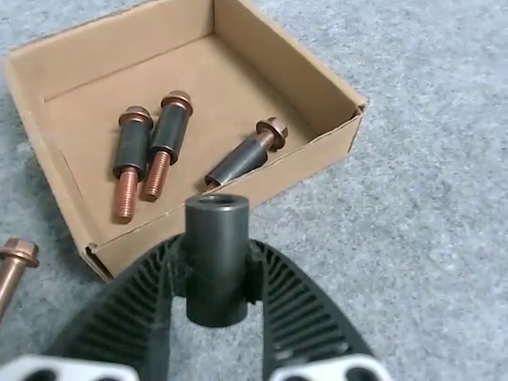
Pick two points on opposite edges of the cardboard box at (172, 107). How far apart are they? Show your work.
Physical size ≈ 15.3 cm
Opposite edges: (45, 173), (299, 43)
Size in the image = √((299 − 45)² + (173 − 43)²) = 285 px
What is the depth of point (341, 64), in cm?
28.2
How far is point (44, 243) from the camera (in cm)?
20.3
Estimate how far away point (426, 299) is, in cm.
18.0
